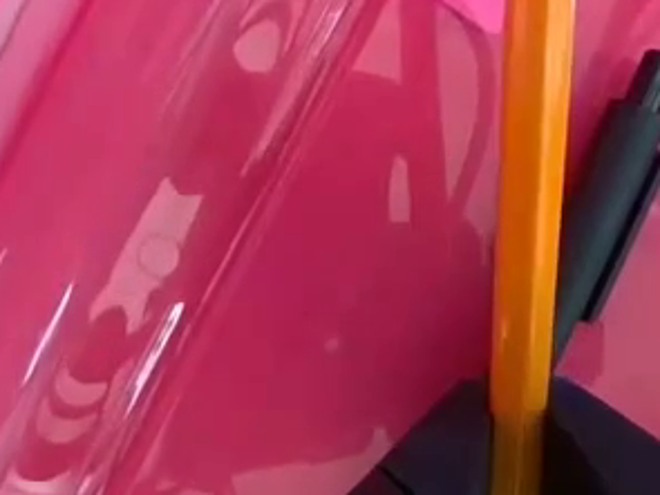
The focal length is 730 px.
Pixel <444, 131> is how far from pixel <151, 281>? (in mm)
Somewhere around 50mm.
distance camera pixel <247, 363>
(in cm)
It's about 11.5cm away.
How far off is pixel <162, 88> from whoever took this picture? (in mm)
Roughly 109mm.
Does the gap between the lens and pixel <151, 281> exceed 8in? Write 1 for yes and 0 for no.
0
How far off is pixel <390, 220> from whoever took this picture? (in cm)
Maybe 11.5cm.
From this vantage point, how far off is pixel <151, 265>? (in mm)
That's 111mm.
